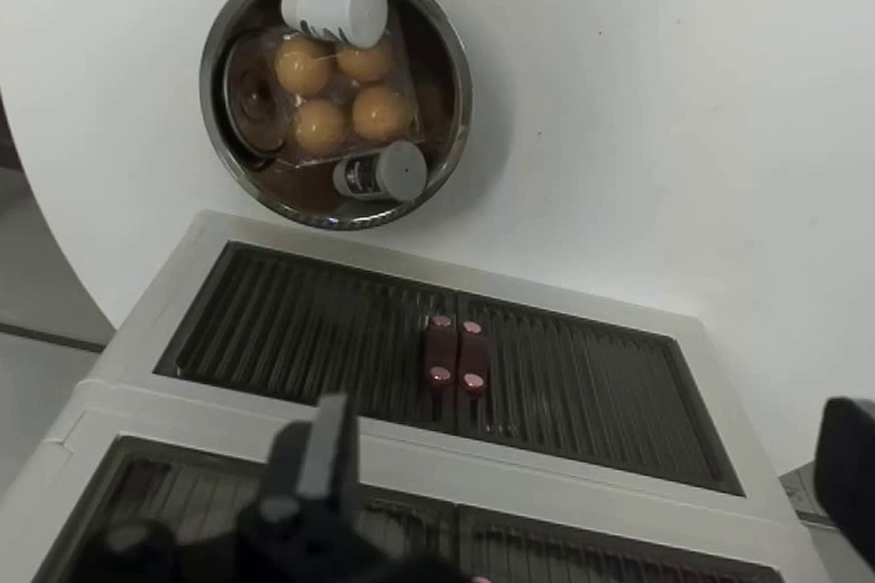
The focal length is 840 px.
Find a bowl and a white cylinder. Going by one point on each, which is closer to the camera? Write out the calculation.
Bowl: pixel (294, 190), depth ≈ 66.3 cm
White cylinder: pixel (335, 7), depth ≈ 56.3 cm
Comparison: 56.3 < 66.3
Answer: white cylinder
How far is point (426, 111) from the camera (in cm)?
64.8
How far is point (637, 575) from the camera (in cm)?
47.2
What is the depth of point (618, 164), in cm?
69.6
